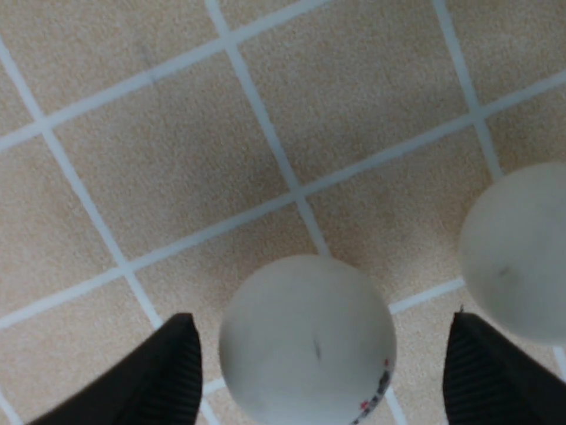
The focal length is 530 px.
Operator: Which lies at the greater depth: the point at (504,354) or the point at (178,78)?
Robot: point at (178,78)
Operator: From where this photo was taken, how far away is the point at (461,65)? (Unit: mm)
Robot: 125
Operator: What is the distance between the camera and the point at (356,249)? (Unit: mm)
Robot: 136
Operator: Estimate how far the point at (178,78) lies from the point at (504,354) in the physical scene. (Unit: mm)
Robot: 92
